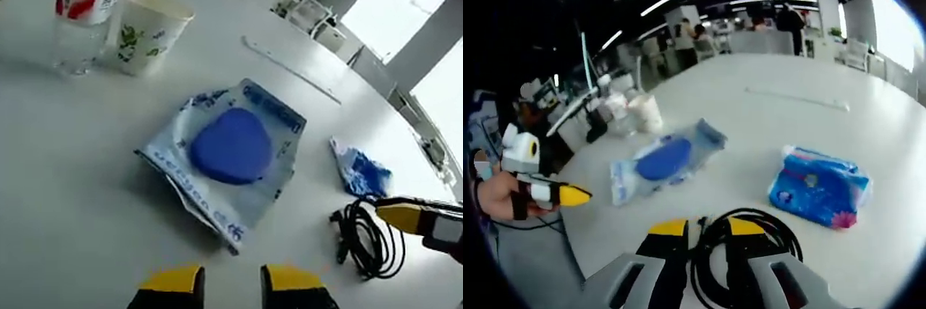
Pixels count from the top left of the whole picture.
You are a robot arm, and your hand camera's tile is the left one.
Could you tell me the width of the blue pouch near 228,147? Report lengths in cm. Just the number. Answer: 7.0
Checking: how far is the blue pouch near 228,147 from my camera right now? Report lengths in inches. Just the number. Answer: 9.0
